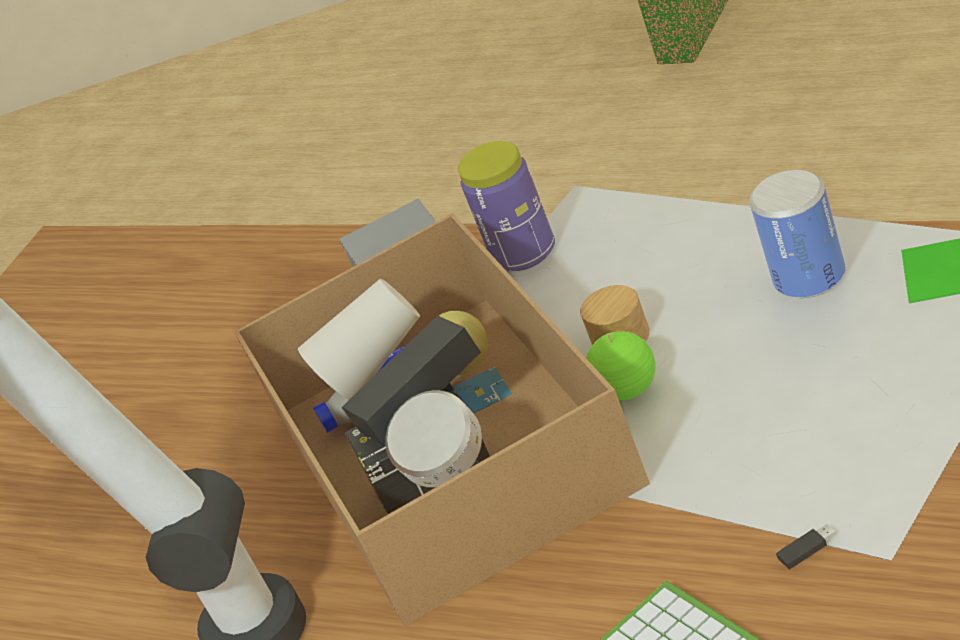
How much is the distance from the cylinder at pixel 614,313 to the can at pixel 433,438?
About 0.3 meters, straight-line.
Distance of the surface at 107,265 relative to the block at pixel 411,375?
The distance is about 0.7 meters.
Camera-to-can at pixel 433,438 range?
Roughly 1.6 meters from the viewpoint.
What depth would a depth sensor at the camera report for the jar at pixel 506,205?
Close to 1.9 meters.
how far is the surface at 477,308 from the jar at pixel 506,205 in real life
Somewhere around 0.1 meters.
